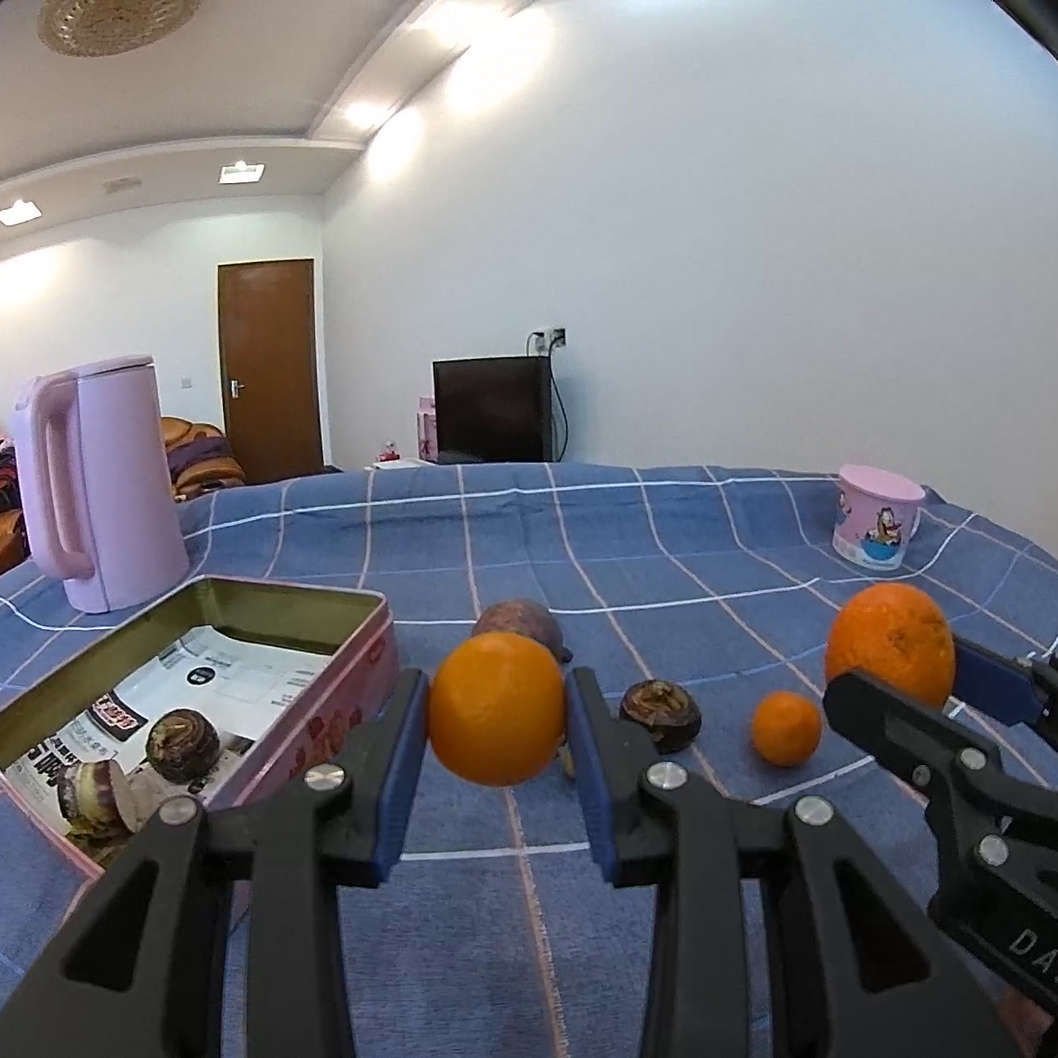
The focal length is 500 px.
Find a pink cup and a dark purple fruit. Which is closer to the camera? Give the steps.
Pink cup: pixel (878, 509), depth ~ 36.7 cm
Dark purple fruit: pixel (531, 618), depth ~ 24.5 cm
Compare the depths: 24.5 < 36.7
Answer: dark purple fruit
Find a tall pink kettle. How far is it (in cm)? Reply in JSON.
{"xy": [92, 456], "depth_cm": 29.7}
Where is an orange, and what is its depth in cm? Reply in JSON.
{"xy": [499, 688], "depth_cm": 11.0}
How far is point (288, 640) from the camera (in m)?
0.293
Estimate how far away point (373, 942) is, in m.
0.121
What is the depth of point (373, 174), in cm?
261.0
